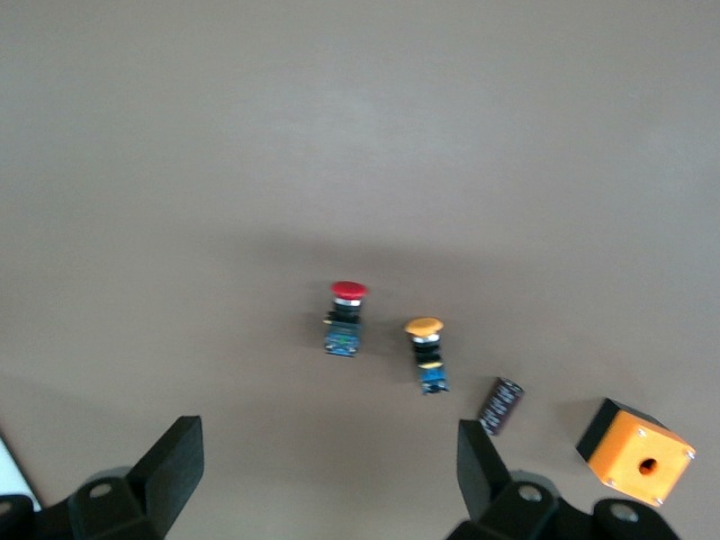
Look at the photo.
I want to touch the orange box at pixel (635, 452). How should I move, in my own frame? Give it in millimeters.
307 mm to the right, 170 mm down, 281 mm forward
